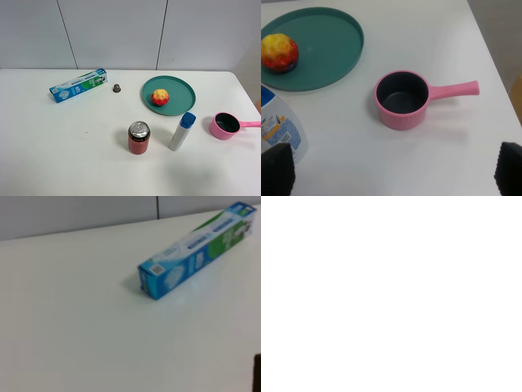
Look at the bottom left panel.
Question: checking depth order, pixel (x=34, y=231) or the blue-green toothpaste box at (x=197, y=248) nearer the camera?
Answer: the blue-green toothpaste box at (x=197, y=248)

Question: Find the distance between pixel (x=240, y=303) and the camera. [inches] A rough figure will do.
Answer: 20 inches

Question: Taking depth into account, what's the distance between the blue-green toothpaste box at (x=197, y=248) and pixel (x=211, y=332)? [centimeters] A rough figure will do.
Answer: 14 centimeters

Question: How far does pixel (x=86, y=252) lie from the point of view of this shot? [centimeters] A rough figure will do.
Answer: 63 centimeters

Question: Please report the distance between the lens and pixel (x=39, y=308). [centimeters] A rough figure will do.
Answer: 53 centimeters

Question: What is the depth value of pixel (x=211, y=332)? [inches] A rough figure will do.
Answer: 18 inches

